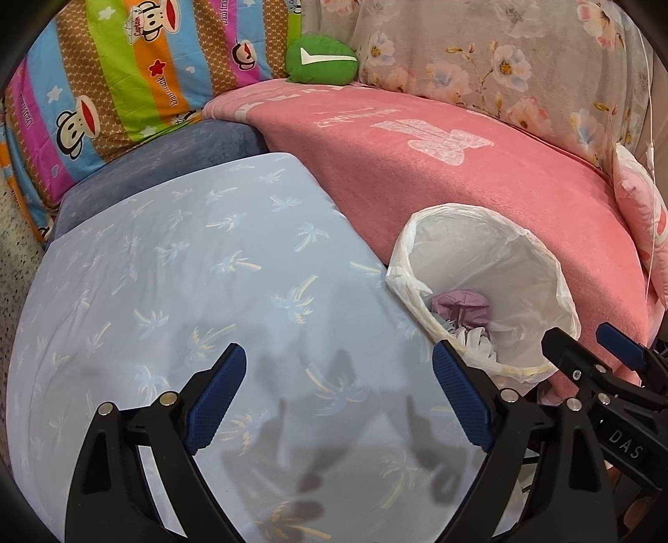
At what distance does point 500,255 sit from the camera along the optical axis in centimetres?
33.6

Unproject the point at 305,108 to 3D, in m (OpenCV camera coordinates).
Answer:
(-0.091, -0.441, 0.582)

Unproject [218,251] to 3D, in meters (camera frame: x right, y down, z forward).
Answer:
(-0.143, -0.025, 0.279)

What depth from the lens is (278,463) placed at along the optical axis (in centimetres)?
14.0

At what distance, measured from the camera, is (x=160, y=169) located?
525 millimetres

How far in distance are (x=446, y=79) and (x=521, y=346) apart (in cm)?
97.6

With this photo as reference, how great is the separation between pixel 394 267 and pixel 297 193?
198 millimetres

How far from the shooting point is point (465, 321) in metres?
0.396

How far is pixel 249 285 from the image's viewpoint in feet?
0.809

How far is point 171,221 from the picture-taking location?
32.0 cm

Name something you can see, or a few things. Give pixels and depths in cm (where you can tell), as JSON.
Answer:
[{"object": "dark blue cushion", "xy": [167, 167], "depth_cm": 53.7}, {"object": "striped monkey-print cushion", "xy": [125, 75]}]

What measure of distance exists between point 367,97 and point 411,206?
575 mm

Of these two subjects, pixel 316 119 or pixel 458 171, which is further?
pixel 316 119

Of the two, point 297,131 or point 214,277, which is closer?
point 214,277

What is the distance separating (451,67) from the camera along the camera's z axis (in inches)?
26.28

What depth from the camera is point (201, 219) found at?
32.2 cm

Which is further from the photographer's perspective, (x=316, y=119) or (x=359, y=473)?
(x=316, y=119)

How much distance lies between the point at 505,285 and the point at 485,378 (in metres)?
0.340
